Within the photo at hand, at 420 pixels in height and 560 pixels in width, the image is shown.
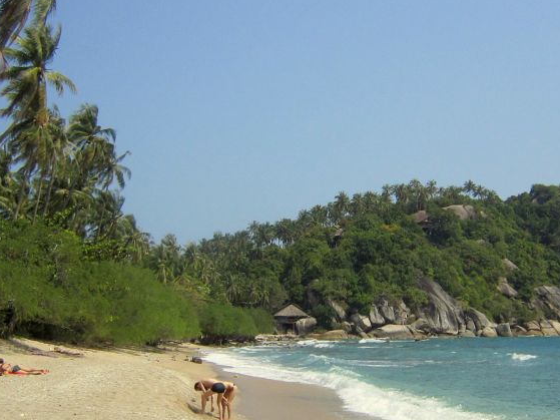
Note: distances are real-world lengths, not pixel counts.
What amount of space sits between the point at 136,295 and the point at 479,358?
2303cm

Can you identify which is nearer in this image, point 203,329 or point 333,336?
point 203,329

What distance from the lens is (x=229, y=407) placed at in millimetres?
14120

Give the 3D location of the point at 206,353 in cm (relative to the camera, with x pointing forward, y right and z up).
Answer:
(4570, -469, -933)

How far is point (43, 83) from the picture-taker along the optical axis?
27443 mm

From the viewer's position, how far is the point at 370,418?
16205 mm

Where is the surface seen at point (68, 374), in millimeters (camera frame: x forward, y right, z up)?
(18570, -5492, -4297)

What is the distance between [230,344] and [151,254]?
12.4m

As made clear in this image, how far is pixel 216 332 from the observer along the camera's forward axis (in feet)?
196

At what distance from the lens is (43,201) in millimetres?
43146

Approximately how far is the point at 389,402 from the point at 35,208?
24.8m

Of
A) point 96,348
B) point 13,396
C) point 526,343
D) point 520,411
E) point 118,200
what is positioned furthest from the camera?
point 526,343

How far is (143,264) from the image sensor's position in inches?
2238

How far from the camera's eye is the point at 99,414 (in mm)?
11720

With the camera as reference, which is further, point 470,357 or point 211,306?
point 211,306

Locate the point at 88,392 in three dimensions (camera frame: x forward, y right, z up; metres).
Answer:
(14.88, -3.99, -3.83)

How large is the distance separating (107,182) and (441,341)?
40115 mm

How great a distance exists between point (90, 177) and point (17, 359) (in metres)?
28.7

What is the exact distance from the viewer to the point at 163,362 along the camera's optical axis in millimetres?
31092

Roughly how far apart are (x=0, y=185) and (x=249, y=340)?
104 feet

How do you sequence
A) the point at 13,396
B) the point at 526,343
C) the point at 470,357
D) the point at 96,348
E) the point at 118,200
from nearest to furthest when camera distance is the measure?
the point at 13,396, the point at 96,348, the point at 470,357, the point at 118,200, the point at 526,343

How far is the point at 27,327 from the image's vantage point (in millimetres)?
32489

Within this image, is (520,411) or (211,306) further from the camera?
(211,306)
